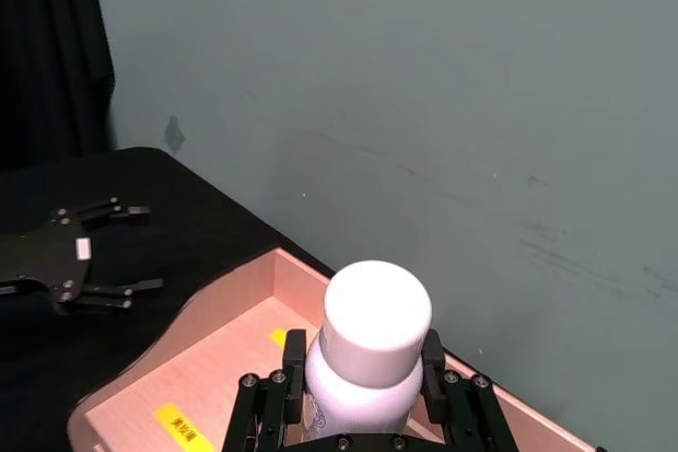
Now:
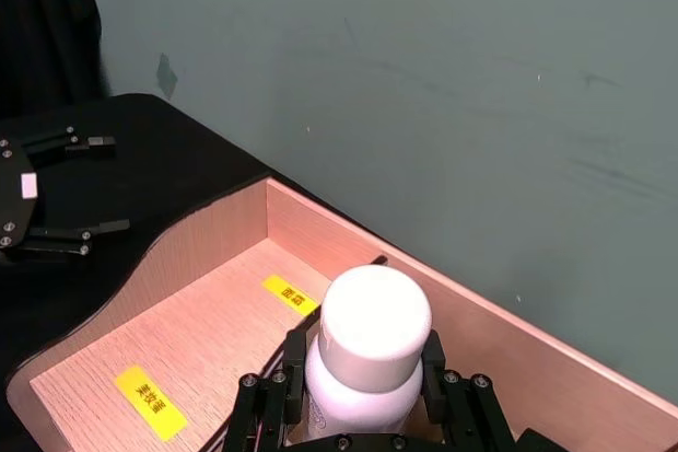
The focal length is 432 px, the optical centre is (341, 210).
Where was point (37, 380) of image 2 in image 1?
[91, 413]
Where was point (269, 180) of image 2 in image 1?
[278, 249]
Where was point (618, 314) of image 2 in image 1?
[559, 368]
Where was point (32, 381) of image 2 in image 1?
[86, 414]
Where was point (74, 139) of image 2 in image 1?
[117, 208]
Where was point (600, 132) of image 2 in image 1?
[541, 222]
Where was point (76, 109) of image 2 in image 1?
[87, 162]
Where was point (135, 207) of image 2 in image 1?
[146, 258]
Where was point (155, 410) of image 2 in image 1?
[188, 439]
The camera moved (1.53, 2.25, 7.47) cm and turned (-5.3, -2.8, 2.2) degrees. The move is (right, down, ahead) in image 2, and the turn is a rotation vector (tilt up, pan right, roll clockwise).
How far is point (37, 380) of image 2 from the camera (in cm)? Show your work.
In image 1: (91, 413)
Lens distortion: small
Corrected for the turn = (91, 413) rotated by (5.3, 2.8, -2.2) degrees = (134, 370)
Disparity in x = 134 - 37 = 97 px
Pixels from centre = 134 - 341 = -207 px
Depth = (focal length · move right - pixels from centre · move ahead) / disparity = (432 · 1.53 - (-207) · 7.47) / 97 = (660.96 - (-1546.29)) / 97 = 2207.25 / 97 = 22.8 cm
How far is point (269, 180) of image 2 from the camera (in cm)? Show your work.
In image 1: (278, 249)
Lens distortion: small
Corrected for the turn = (278, 249) rotated by (5.3, 2.8, -2.2) degrees = (300, 211)
Disparity in x = 300 - 269 = 31 px
Pixels from centre = 300 - 341 = -41 px
Depth = (focal length · move right - pixels from centre · move ahead) / disparity = (432 · 1.53 - (-41) · 7.47) / 31 = (660.96 - (-306.27)) / 31 = 967.23 / 31 = 31.2 cm
